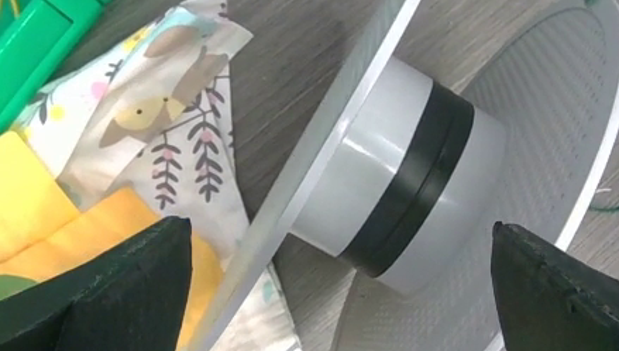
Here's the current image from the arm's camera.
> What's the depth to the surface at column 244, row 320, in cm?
33.2 centimetres
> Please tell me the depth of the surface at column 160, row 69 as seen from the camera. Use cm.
31.0 centimetres
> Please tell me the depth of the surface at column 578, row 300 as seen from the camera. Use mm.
91 millimetres
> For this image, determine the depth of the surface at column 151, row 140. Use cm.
32.9 centimetres
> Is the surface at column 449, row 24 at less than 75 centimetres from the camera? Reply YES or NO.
YES
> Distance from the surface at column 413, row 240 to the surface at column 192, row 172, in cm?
15.7 centimetres
